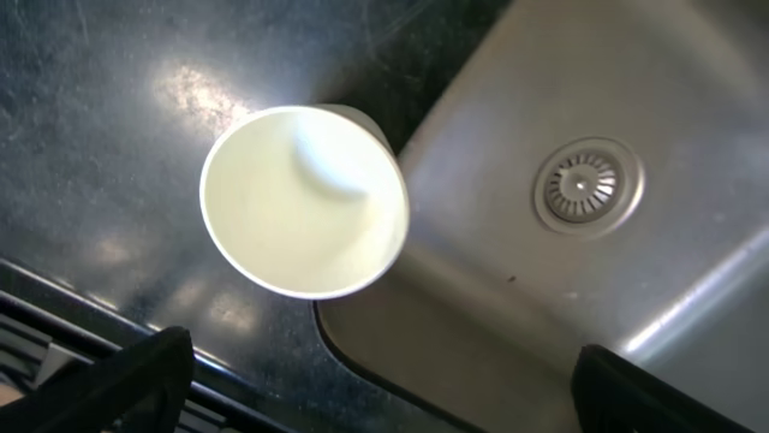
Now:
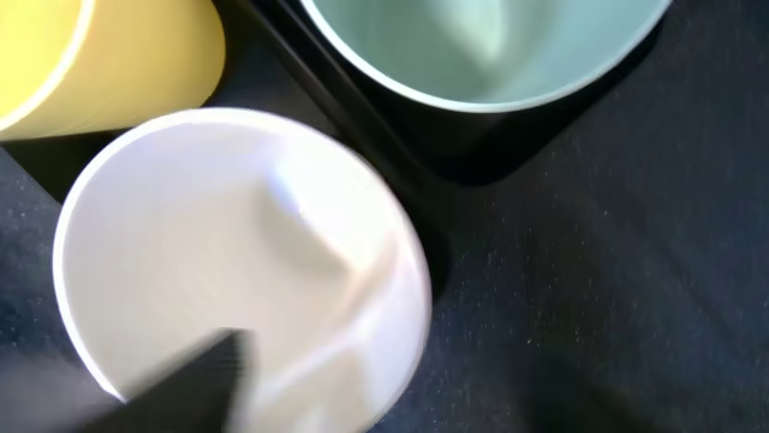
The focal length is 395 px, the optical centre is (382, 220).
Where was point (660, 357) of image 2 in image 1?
out of view
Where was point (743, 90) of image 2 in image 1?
out of view
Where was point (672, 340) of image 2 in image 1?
out of view
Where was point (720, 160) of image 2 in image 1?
out of view
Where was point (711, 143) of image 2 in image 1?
out of view
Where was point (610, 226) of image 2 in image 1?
out of view
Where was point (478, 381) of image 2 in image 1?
out of view
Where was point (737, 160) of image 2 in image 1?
out of view
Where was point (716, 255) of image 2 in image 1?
out of view
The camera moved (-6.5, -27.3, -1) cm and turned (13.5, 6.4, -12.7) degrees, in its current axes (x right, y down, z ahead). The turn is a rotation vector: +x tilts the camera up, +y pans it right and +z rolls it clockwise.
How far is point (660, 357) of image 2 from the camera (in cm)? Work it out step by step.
Match in image 1: out of view, so can't triangulate
Depth ~ 18.7 cm
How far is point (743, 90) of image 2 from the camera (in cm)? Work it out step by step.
Match in image 1: out of view, so can't triangulate
Depth ~ 15.9 cm
